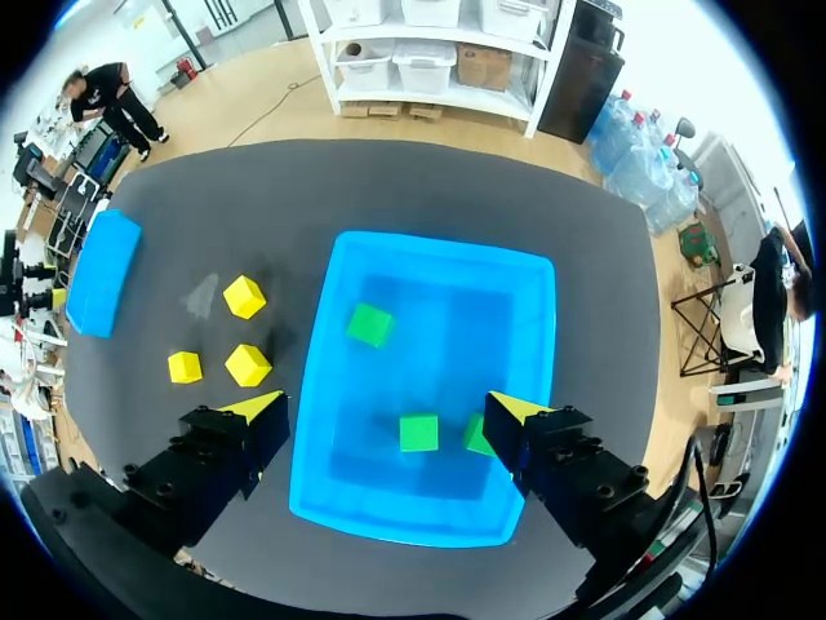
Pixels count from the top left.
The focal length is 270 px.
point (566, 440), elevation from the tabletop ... 177 mm.
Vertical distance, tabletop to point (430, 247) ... 73 mm.
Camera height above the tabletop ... 251 mm.
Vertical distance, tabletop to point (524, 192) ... 0 mm.
